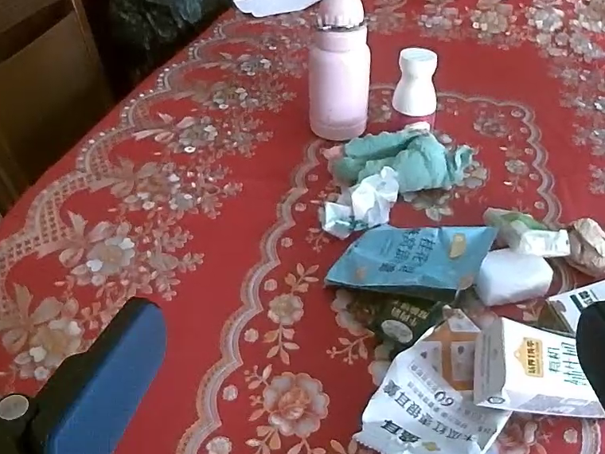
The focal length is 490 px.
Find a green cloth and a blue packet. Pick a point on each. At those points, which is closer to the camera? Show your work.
Green cloth: pixel (415, 156), depth ≈ 47.2 cm
Blue packet: pixel (428, 260), depth ≈ 36.8 cm
Compare the depths: 36.8 < 47.2
Closer: blue packet
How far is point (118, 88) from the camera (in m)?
1.037
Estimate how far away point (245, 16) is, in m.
0.923
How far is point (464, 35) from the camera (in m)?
0.887
